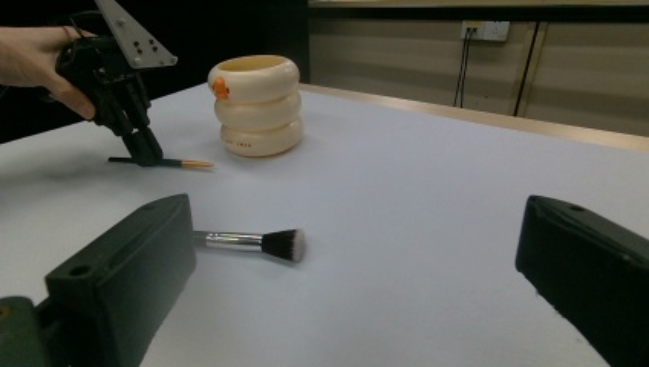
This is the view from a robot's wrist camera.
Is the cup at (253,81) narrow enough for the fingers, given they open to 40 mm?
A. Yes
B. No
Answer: B
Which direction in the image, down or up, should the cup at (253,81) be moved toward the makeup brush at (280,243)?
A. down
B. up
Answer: A
